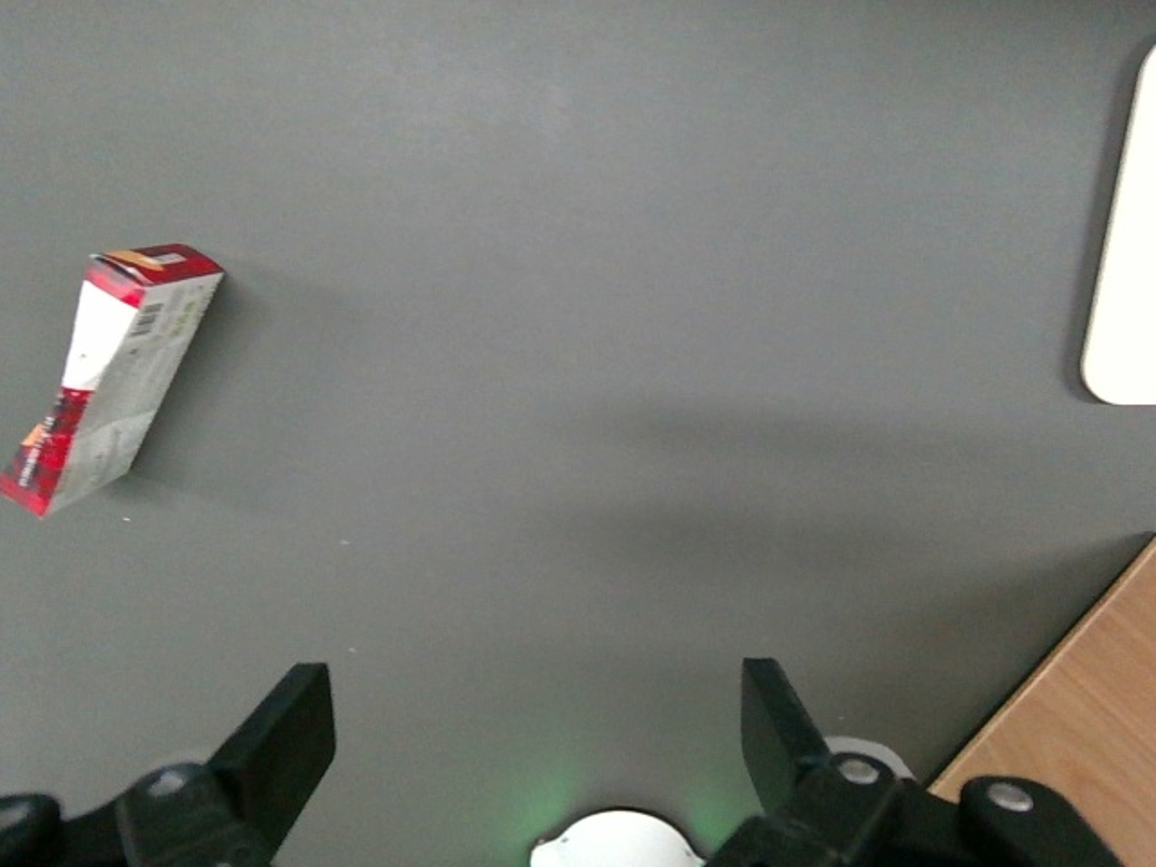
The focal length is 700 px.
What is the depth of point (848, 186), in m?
0.52
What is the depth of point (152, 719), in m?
0.70
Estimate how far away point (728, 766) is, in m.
0.68
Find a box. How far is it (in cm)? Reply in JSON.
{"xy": [147, 297], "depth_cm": 47.7}
